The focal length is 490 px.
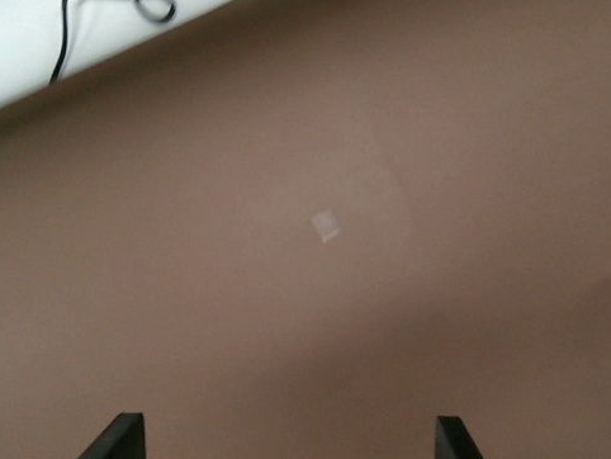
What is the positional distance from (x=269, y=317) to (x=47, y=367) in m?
0.256

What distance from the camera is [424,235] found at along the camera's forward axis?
51.1 centimetres

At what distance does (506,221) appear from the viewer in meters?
0.504

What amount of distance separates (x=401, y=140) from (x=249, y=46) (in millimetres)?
189

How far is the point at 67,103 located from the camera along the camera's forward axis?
21.37 inches

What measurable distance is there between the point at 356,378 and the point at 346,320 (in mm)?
63

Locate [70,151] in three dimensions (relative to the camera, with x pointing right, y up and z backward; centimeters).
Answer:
(-25.5, 8.5, -54.4)

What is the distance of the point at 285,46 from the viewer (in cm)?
52.2

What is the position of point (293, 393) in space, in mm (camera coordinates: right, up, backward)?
(-13, -177, -525)

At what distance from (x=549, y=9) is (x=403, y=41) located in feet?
0.500

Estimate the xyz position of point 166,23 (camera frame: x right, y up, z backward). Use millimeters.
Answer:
(-148, 220, -535)

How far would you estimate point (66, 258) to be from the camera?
54.6cm

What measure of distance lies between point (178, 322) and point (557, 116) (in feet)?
1.493

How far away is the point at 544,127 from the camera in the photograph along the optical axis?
49.9 cm

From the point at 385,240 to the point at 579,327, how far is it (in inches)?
8.75

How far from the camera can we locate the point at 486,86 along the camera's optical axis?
504 millimetres

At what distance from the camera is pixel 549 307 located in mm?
500

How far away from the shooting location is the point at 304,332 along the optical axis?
52.4cm
